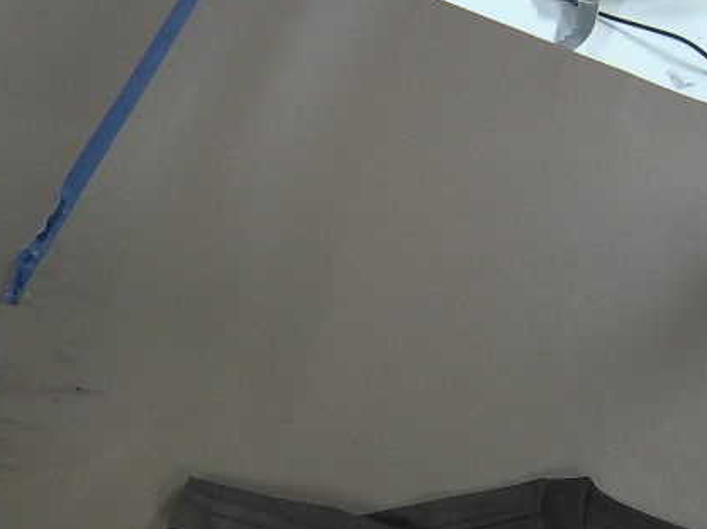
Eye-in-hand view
Give me the difference in range between point (446, 150) and point (365, 350), the first being farther. Answer: roughly 5.6 centimetres
More than 10 centimetres between the camera and point (407, 443)? Yes or no? Answer: yes
Where along the depth axis is point (63, 177), counting from the camera? Answer: roughly 36.9 centimetres
How far do you reckon point (365, 350) is from point (407, 443)? Answer: roughly 4.6 centimetres
In this image, is point (694, 339) over 60 centimetres away from the camera? Yes or no? Answer: no
